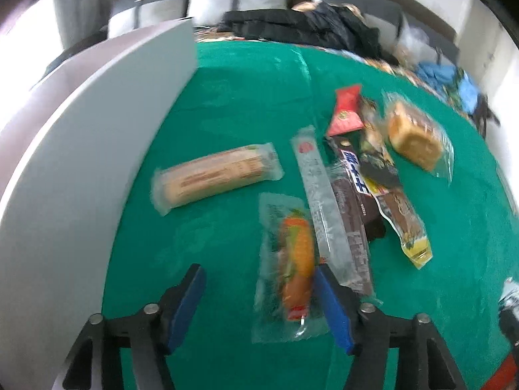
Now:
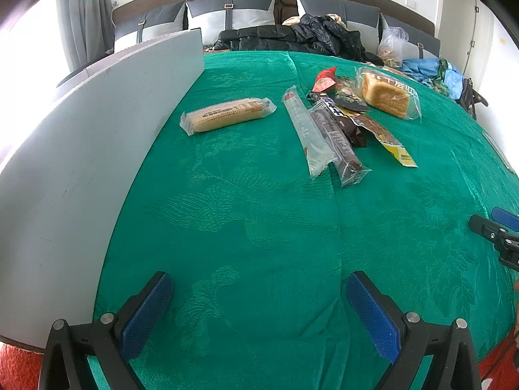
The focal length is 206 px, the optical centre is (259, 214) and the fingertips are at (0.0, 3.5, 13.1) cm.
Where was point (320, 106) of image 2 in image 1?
[341, 171]
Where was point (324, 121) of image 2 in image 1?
[344, 207]
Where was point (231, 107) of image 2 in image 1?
[221, 168]
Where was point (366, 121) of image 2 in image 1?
[394, 203]
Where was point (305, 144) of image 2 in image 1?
[325, 253]
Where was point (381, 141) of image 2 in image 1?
[405, 242]
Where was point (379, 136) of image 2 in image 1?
[404, 235]
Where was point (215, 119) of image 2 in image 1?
[199, 191]
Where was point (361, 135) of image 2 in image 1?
[382, 225]
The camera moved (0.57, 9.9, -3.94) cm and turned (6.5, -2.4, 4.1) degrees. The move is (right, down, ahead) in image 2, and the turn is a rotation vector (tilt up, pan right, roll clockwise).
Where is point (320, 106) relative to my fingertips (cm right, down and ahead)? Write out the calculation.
In image 1: (341, 171)
Lens distortion: too large to triangulate
Estimated depth ≈ 20.6 cm
Right of the camera ≈ 7.1 cm
Down from the camera ≈ -12.3 cm
From the fingertips = (right, down, depth) - fingertips = (7.1, -12.3, 20.6) - (0.0, 3.5, 13.1) = (7.1, -15.8, 7.5) cm
Would closing now pinch that exact spot? no
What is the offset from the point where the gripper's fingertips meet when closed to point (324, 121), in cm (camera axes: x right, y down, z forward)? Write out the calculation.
In image 1: (344, 207)
Lens distortion: too large to triangulate
Estimated depth ≈ 18.2 cm
Right of the camera ≈ 6.5 cm
Down from the camera ≈ -9.2 cm
From the fingertips = (right, down, depth) - fingertips = (6.5, -9.2, 18.2) - (0.0, 3.5, 13.1) = (6.5, -12.7, 5.1) cm
Would closing now pinch that exact spot? no
